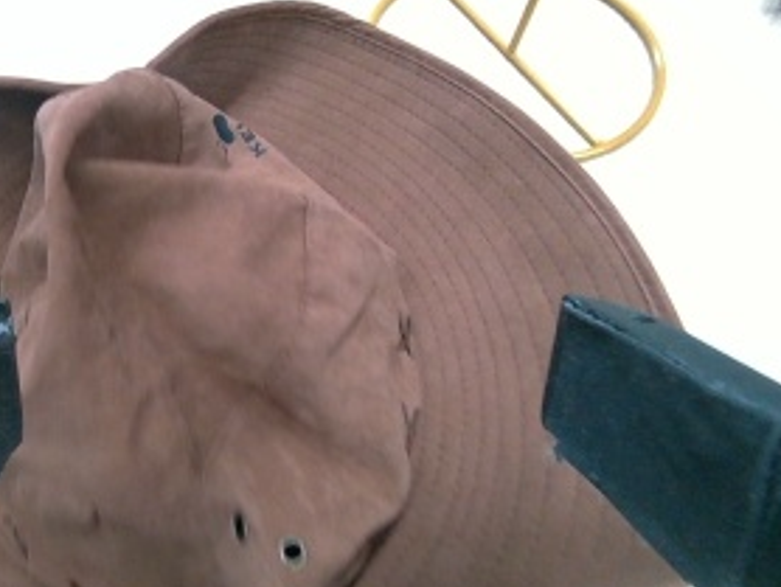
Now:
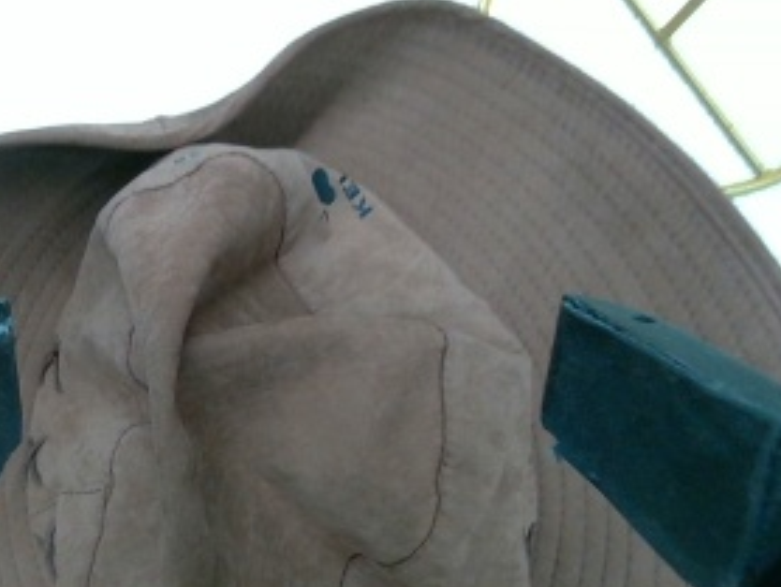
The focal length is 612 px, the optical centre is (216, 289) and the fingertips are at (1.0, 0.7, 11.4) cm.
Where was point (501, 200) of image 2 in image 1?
[381, 160]
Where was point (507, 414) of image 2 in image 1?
[364, 267]
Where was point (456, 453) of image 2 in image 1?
[316, 282]
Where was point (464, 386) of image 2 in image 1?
[324, 239]
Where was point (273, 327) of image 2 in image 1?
[155, 166]
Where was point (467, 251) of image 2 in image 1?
[358, 202]
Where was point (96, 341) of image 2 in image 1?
[28, 238]
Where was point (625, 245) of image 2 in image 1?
[480, 184]
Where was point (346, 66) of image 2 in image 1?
[251, 63]
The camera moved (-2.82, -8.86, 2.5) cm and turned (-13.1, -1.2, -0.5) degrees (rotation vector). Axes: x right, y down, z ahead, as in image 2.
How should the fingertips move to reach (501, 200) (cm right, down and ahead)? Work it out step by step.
In image 1: (381, 160)
Lens distortion: small
Without the rotation = (381, 160) rotated by (13.1, 1.2, 0.5) degrees = (411, 4)
Disparity in y = 4 - 200 = -196 px
Pixels from centre = 4 - 289 = -285 px
Depth = (focal length · move down - pixels from centre · move ahead) / disparity = (612 · (-8.86) - (-285) · 2.5) / (-196) = (-5422.32 - (-712.5)) / (-196) = -4709.82 / (-196) = 24.0 cm
Right of the camera = (x - centre x) · depth / focal length = (501 - 216) · 24.0 / 612 = 11.2 cm
Down from the camera = (y - centre y) · depth / focal length = (200 - 289) · 24.0 / 612 = -3.5 cm
From the fingertips = (right, down, depth) - fingertips = (11.2, -3.5, 24.0) - (1.0, 0.7, 11.4) = (10.2, -4.2, 12.6) cm
Would the fingertips close on that exact spot? no
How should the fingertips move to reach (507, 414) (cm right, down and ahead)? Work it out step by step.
In image 1: (364, 267)
Lens distortion: small
Without the rotation = (364, 267) rotated by (13.1, 1.2, 0.5) degrees = (384, 124)
Disparity in y = 124 - 414 = -290 px
Pixels from centre = 124 - 289 = -165 px
Depth = (focal length · move down - pixels from centre · move ahead) / disparity = (612 · (-8.86) - (-165) · 2.5) / (-290) = (-5422.32 - (-412.5)) / (-290) = -5009.82 / (-290) = 17.3 cm
Right of the camera = (x - centre x) · depth / focal length = (507 - 216) · 17.3 / 612 = 8.2 cm
Down from the camera = (y - centre y) · depth / focal length = (414 - 289) · 17.3 / 612 = 3.5 cm
From the fingertips = (right, down, depth) - fingertips = (8.2, 3.5, 17.3) - (1.0, 0.7, 11.4) = (7.2, 2.8, 5.9) cm
Would the fingertips close on that exact spot? no
